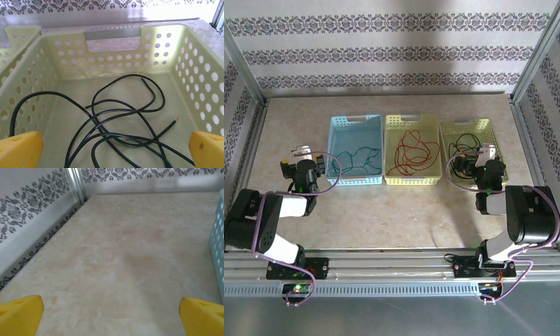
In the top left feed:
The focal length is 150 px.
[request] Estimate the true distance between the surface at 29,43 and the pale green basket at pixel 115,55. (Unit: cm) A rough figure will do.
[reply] 12 cm.
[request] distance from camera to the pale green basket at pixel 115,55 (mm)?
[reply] 229 mm.
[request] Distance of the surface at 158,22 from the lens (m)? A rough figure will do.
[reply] 0.41 m.
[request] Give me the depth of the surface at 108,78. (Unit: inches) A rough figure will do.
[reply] 10 in.
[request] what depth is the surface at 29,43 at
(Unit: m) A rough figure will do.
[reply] 0.20 m.
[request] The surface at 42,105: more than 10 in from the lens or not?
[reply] No.
